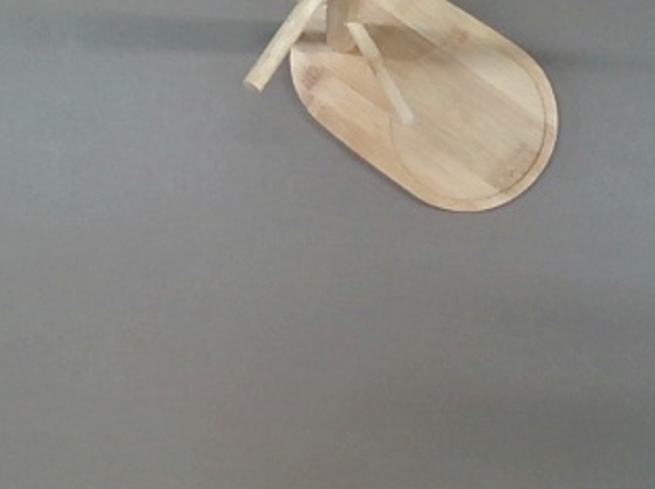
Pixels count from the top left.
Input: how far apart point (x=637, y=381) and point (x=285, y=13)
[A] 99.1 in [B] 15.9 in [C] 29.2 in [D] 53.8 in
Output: [B] 15.9 in
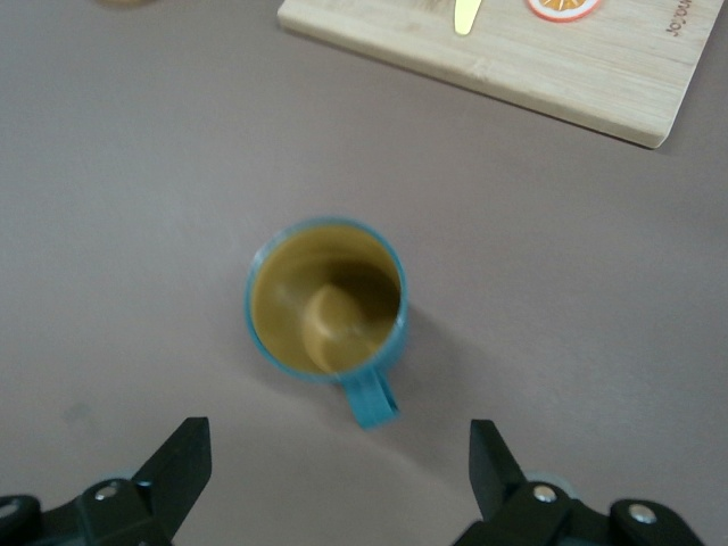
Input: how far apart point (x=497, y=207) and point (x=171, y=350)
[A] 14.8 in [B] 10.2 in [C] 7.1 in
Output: [B] 10.2 in
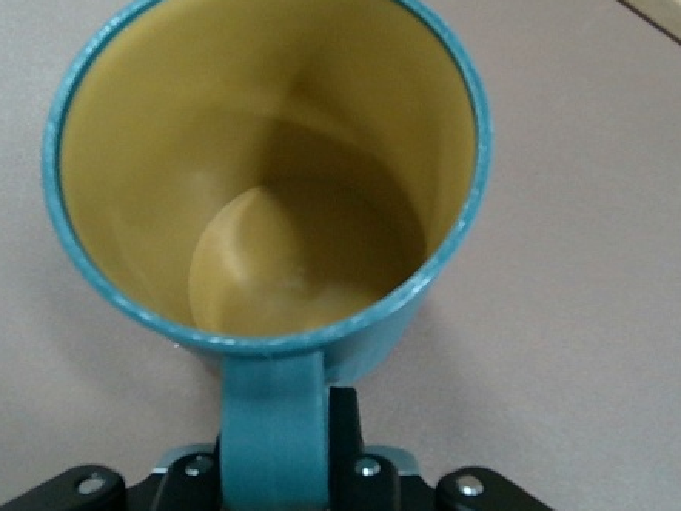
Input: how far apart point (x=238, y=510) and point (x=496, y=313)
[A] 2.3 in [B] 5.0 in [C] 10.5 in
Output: [B] 5.0 in
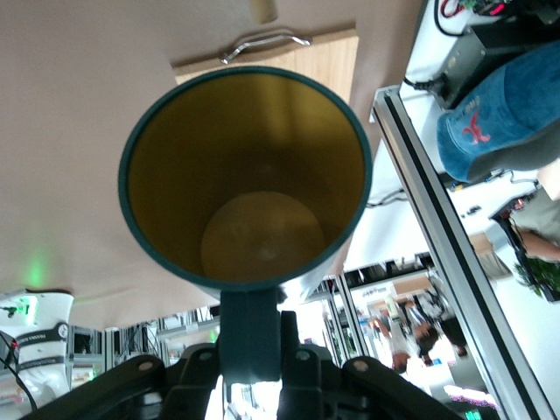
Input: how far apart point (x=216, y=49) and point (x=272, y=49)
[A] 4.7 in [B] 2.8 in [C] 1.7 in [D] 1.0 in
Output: [B] 2.8 in
